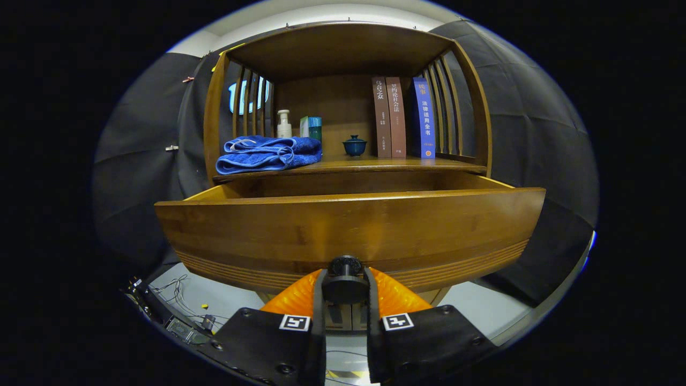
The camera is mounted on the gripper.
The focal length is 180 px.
depth of point column 341, row 179: 38.6 cm
depth of point column 452, row 102: 29.9 cm
depth of point column 333, row 115: 53.6 cm
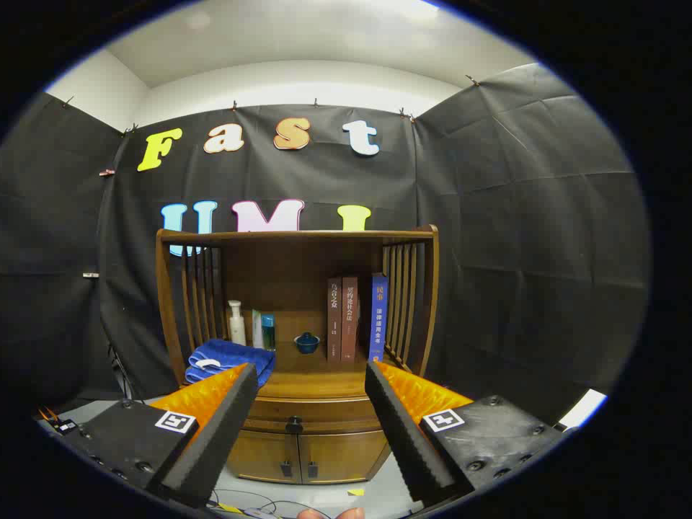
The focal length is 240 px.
depth of the small blue lidded bowl at column 306, row 342: 62.6 cm
depth of the folded blue towel at column 224, row 356: 45.4 cm
depth of the small dark knob at column 294, row 423: 37.8 cm
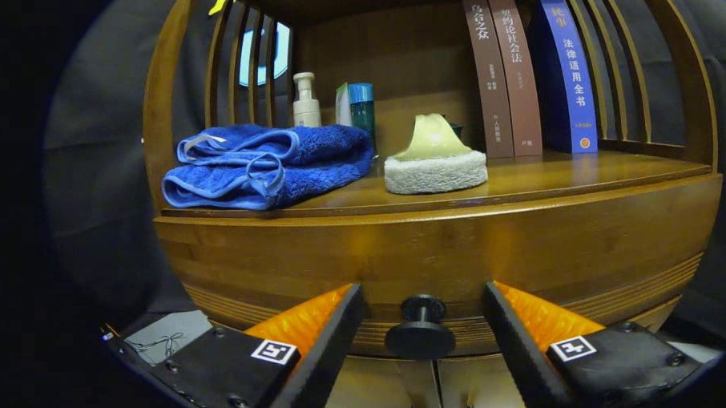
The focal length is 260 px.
depth of the knob at column 421, row 329: 10.9 cm
depth of point column 352, row 255: 14.5 cm
depth of point column 364, row 228: 13.8 cm
